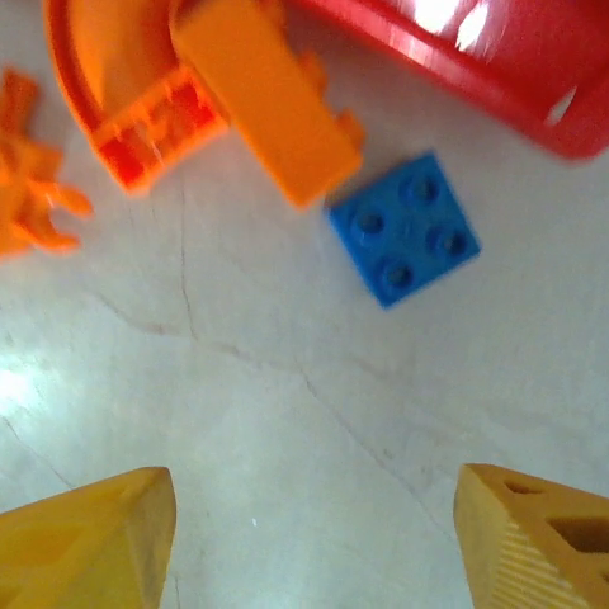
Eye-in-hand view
To place the orange arch located at <122, 100> at the flat blue lego located at <404, 230>, the robot would have to move it horizontally to the right in the image.
In this shot, the vertical image direction of the orange arch located at <122, 100> with respect to the flat blue lego located at <404, 230> is up.
